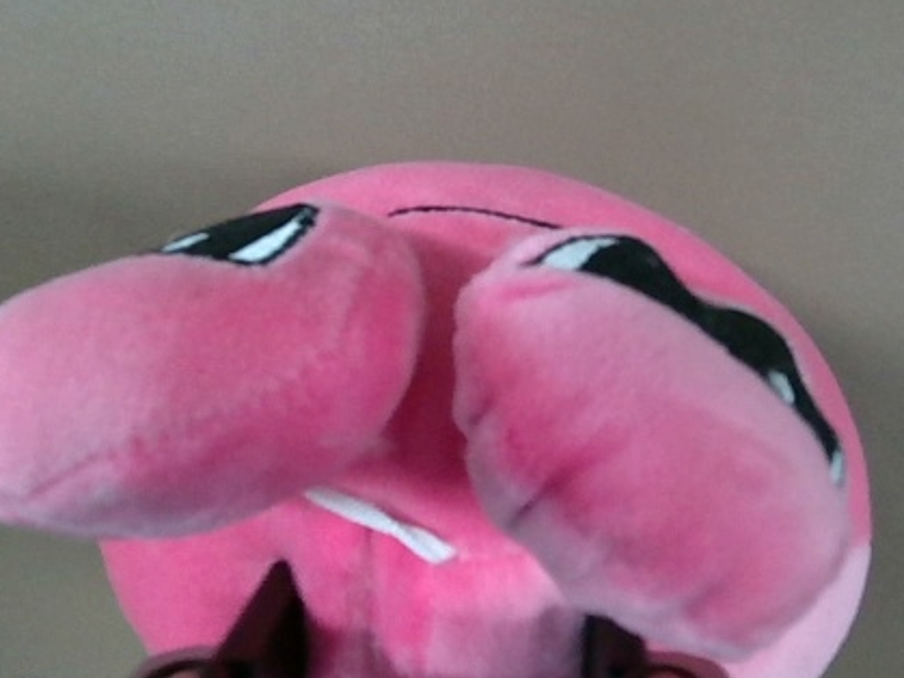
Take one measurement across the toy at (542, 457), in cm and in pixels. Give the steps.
Physical size ≈ 20.3 cm
Opposite edges: (128, 614), (818, 353)
Size in pixels = √((818 − 128)² + (614 − 353)²) = 738 px
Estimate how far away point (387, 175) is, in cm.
23.5
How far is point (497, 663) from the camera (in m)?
0.144
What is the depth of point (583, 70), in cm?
25.0
